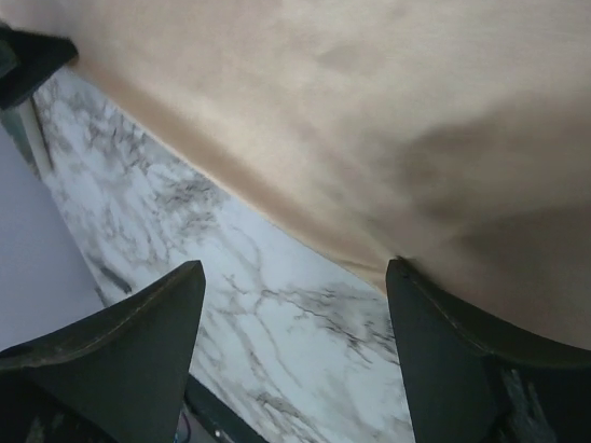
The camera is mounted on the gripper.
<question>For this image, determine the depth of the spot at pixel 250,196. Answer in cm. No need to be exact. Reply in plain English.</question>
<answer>The estimated depth of the spot at pixel 250,196 from the camera is 21 centimeters.</answer>
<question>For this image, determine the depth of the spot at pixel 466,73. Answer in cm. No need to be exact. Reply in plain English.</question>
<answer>The estimated depth of the spot at pixel 466,73 from the camera is 10 centimeters.</answer>
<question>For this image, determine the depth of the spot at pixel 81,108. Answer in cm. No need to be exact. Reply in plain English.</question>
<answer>The estimated depth of the spot at pixel 81,108 from the camera is 37 centimeters.</answer>
